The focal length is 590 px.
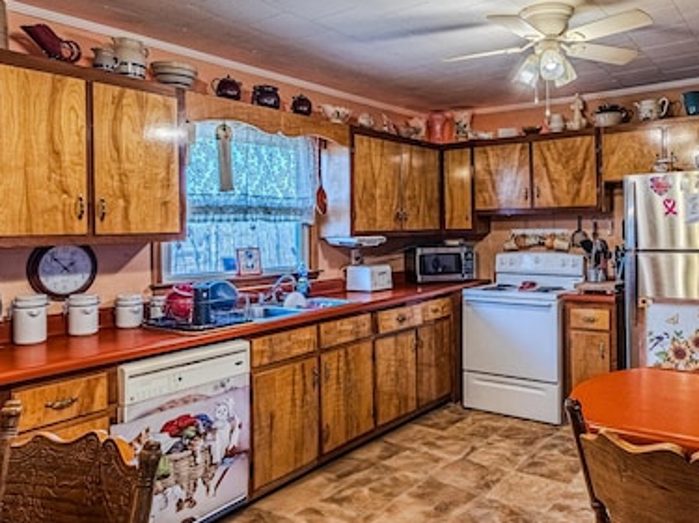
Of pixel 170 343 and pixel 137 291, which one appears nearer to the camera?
pixel 170 343

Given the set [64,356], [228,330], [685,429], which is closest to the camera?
[685,429]

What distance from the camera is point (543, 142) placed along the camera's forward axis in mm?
4464

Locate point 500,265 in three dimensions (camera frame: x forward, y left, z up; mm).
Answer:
(4897, -1293, -31)

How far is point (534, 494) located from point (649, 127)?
2.65m

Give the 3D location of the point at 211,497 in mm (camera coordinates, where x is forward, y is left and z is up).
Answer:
(2883, 612, -1077)

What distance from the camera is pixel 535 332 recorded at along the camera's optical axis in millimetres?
4039

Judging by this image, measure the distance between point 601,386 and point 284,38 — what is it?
8.23 feet

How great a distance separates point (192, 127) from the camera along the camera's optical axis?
132 inches

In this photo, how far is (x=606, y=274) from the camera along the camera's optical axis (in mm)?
4373

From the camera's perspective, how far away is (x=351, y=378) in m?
3.64

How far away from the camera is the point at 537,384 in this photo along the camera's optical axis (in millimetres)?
4041

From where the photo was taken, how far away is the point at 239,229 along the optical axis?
3888mm

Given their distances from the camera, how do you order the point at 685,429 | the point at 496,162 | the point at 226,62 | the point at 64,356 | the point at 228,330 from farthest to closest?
the point at 496,162 → the point at 226,62 → the point at 228,330 → the point at 64,356 → the point at 685,429

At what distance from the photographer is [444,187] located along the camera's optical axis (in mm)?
5042

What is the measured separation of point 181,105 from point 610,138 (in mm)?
2971

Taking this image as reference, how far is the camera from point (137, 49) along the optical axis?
296 cm

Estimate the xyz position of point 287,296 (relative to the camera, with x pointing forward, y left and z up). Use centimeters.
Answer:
(379, 37, -21)

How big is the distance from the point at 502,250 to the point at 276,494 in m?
2.84

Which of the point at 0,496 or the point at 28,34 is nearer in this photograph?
the point at 0,496

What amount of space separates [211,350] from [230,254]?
3.59 feet

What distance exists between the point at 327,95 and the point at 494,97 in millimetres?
1410

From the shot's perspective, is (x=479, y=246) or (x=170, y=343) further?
(x=479, y=246)
